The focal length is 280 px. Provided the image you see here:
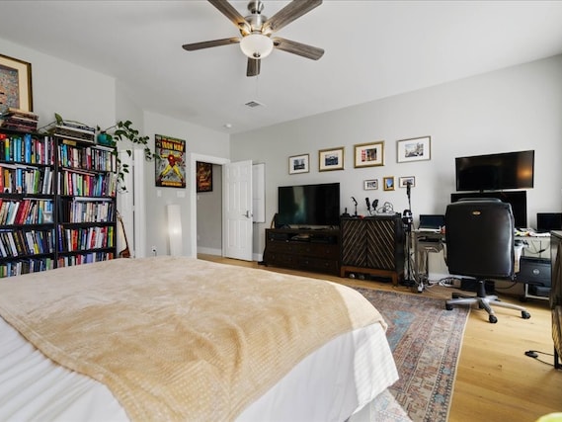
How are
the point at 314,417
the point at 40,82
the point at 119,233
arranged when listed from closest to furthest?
the point at 314,417 → the point at 40,82 → the point at 119,233

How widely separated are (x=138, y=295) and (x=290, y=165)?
14.1ft

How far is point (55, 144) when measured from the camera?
2632 millimetres

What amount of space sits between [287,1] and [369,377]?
8.59 ft

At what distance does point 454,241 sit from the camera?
8.59 feet

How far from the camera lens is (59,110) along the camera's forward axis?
2.98 m

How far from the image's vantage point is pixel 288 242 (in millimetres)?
4714

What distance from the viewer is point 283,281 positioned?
140 centimetres

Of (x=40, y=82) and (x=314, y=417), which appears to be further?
(x=40, y=82)

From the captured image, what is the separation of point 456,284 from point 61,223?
4.63 metres

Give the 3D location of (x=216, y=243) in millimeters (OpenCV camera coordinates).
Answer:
(-1462, 739, 6289)

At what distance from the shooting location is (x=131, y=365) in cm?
63

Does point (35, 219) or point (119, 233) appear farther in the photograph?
point (119, 233)

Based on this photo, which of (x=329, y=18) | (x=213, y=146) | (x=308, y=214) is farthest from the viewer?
(x=213, y=146)

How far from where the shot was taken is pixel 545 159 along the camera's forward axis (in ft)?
10.6

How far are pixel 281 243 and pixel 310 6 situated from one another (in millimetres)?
3528

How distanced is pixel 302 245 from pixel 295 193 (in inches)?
38.4

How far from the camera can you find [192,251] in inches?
207

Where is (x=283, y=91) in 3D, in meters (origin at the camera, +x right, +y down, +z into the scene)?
(0.04, -1.69, 3.92)

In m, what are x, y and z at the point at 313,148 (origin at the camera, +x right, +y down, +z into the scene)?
(0.58, -1.11, 4.96)

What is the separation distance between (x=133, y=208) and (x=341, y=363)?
385 cm

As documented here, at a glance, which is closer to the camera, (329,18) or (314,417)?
(314,417)

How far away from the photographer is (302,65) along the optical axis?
3207 millimetres
